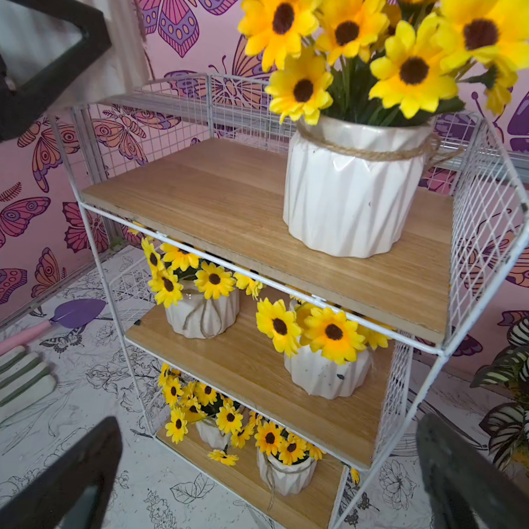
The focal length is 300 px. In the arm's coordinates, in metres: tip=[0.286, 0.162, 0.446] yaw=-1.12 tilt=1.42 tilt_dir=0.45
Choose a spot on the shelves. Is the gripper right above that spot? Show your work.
Shelves: at (218, 194)
Spot straight below the gripper: below the image
Offset right in the image ≈ -0.047 m
Offset up in the image ≈ 0.203 m
Image right, in the arm's axes = (cos(yaw), sin(yaw)) = (cos(-1.12), sin(-1.12)) = (0.436, -0.900)
Image up, in the arm's axes = (-sin(yaw), cos(yaw)) = (0.900, 0.436)
Move = offset right * image right + offset up * image up = -0.047 * (0.436, -0.900) + 0.203 * (0.900, 0.436) = (0.162, 0.131) m
Target = tip + move = (0.286, 0.162) + (0.162, 0.131) = (0.448, 0.293) m
Distance to move = sqrt(0.162^2 + 0.131^2) = 0.208 m
Lined up (within 0.02 m)? 0.208 >= 0.02, so no
